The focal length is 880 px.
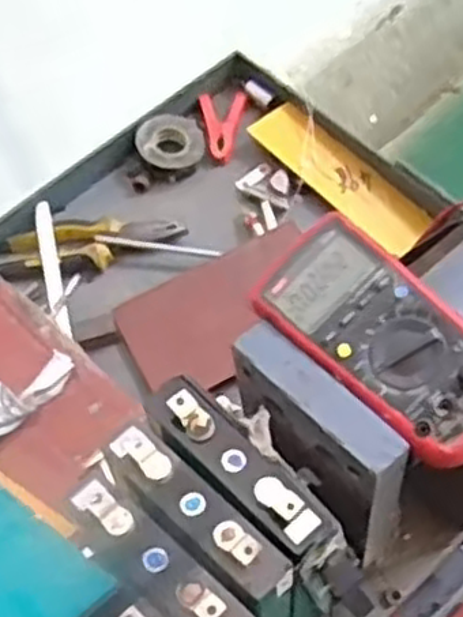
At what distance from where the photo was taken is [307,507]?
19.51 inches

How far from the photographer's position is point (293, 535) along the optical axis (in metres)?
0.49

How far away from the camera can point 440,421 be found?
20.44 inches

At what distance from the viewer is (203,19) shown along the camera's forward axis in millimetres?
1593

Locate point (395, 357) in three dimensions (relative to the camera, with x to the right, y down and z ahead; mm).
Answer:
(101, 30, 539)

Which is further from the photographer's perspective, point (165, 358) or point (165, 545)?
point (165, 358)

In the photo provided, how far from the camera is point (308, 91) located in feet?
6.01

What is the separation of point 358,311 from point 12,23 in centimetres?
94.3

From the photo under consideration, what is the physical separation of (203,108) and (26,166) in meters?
0.50

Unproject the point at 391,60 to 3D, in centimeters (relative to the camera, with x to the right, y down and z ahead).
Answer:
(33.6, -51.3, 190.5)

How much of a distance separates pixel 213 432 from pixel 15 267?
0.48 meters

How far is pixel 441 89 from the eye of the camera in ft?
6.49

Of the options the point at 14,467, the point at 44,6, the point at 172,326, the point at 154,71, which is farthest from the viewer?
the point at 154,71

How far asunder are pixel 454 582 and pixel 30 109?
994mm

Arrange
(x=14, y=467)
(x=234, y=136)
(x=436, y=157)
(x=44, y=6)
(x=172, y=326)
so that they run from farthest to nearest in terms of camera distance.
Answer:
1. (x=436, y=157)
2. (x=44, y=6)
3. (x=234, y=136)
4. (x=172, y=326)
5. (x=14, y=467)

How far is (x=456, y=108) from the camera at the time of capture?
199.4 cm

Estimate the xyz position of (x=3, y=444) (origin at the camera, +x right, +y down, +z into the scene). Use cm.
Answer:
(-21.3, 12.8, 82.6)

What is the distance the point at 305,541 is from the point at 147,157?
607mm

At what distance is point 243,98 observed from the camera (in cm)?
105.9

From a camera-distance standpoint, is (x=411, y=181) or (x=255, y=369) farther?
(x=411, y=181)

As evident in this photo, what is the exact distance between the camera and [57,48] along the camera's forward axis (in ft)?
4.57

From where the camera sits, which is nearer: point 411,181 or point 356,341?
point 356,341

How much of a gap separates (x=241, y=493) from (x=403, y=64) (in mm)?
1588
